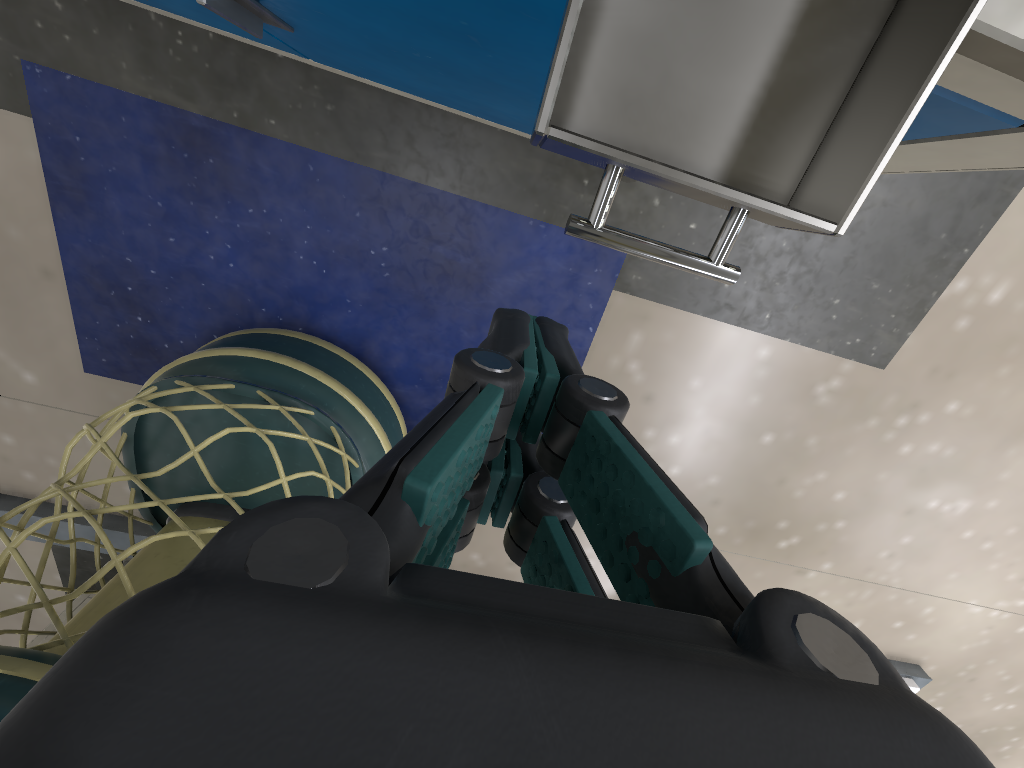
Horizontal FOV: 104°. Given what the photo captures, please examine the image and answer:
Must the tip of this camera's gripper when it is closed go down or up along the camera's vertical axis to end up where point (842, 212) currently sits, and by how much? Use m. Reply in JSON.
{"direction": "up", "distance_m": 0.053}

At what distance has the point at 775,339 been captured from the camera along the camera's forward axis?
0.931 m

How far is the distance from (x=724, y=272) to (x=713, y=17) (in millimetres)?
68

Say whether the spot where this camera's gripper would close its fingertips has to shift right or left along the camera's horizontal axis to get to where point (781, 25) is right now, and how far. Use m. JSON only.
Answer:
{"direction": "right", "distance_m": 0.075}

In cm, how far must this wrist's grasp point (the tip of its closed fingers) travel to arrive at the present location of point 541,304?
78.3

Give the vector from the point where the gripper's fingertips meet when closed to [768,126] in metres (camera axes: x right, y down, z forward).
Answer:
(0.078, -0.084, -0.008)

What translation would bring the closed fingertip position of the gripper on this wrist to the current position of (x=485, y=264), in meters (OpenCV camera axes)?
(-0.056, -0.259, 0.719)

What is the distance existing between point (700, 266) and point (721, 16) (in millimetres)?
66

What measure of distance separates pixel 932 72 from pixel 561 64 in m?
0.088

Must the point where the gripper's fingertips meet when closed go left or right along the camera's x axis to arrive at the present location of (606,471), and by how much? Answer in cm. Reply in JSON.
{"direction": "right", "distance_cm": 1.7}

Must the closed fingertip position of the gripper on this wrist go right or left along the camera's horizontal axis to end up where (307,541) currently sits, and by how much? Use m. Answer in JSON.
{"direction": "left", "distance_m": 0.019}

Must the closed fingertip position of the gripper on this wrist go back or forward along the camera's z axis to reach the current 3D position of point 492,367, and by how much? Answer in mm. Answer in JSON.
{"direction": "back", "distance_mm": 46}

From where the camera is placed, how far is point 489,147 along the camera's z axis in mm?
755

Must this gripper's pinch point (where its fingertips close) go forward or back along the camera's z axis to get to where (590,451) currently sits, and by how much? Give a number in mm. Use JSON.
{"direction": "back", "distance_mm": 50}

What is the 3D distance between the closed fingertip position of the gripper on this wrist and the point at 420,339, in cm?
82.8

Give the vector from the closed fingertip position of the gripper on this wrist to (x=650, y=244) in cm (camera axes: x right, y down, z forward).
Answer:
(4.2, -4.8, -0.9)

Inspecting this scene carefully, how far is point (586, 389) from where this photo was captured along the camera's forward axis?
86 mm

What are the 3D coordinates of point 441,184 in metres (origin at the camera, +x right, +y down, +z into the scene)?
(-0.138, -0.390, 0.782)

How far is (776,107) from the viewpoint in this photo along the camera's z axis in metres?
0.119

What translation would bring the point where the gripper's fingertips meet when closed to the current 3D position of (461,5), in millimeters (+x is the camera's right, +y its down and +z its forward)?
(-27, -212, 89)
